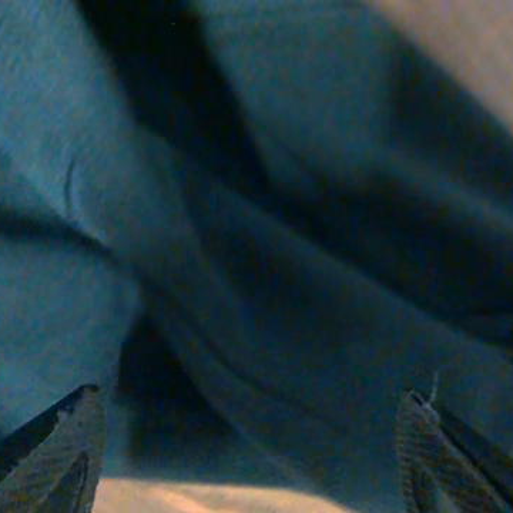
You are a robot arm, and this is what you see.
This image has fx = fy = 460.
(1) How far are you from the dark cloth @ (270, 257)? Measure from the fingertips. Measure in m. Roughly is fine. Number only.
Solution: 0.05
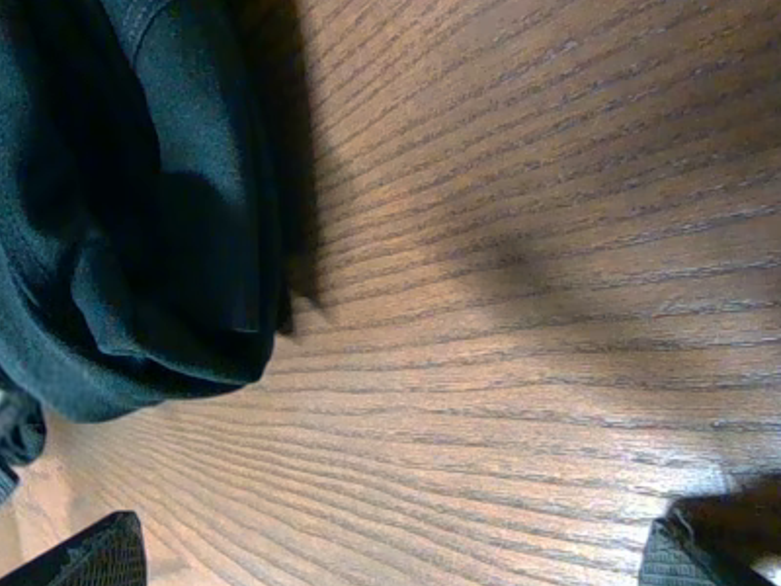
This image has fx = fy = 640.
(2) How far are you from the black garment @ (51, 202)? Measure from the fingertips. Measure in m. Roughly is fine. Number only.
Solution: 0.11
